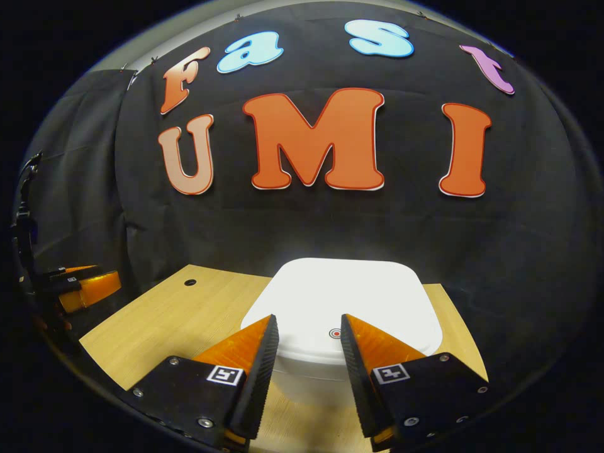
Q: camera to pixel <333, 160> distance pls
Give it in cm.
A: Depth: 44.2 centimetres.
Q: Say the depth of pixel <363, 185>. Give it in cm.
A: 46.1 centimetres.
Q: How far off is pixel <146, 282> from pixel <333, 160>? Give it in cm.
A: They're about 101.2 centimetres apart.
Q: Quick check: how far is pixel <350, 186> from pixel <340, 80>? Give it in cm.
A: About 30.4 centimetres, straight-line.
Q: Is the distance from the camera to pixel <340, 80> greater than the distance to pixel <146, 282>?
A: no
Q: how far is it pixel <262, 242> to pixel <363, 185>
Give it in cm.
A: That's roughly 38.3 centimetres.
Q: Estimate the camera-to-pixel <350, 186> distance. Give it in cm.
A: That's 47.0 centimetres.
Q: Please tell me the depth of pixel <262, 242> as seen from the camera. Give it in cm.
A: Roughly 65.8 centimetres from the viewpoint.
